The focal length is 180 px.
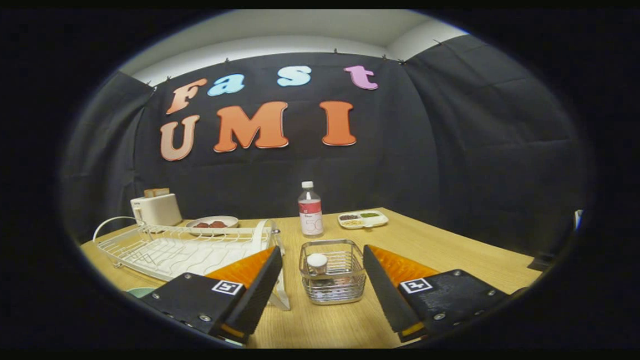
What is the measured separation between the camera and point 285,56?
775 mm

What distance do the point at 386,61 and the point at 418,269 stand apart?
1250mm

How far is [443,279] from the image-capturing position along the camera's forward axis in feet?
0.218

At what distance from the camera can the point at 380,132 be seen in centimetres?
80.2

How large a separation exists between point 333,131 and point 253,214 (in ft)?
1.769

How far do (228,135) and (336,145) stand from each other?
1.586 feet

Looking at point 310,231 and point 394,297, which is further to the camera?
point 310,231

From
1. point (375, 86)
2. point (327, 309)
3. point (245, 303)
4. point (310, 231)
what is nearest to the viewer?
point (245, 303)

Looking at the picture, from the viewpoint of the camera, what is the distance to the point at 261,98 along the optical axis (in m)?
0.747

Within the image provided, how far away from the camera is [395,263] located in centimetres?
10.5

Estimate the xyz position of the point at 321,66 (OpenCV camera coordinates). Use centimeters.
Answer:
(1.1, -69.4, 79.1)

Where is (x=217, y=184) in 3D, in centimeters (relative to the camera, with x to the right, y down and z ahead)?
(-44.8, 2.1, 70.7)

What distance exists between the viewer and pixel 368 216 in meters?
0.600

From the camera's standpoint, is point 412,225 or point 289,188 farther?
point 289,188

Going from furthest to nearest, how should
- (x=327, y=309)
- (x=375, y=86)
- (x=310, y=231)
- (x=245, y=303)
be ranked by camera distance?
1. (x=375, y=86)
2. (x=310, y=231)
3. (x=327, y=309)
4. (x=245, y=303)

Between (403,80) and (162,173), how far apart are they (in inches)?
57.67

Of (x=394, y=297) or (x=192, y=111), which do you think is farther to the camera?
(x=192, y=111)

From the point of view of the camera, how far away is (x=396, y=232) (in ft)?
1.546

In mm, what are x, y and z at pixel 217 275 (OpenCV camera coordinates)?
(-65, 69, 86)

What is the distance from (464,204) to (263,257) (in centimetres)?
93.8

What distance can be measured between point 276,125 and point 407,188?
0.693 metres

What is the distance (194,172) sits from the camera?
69.6cm

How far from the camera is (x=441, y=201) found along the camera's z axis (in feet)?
2.646
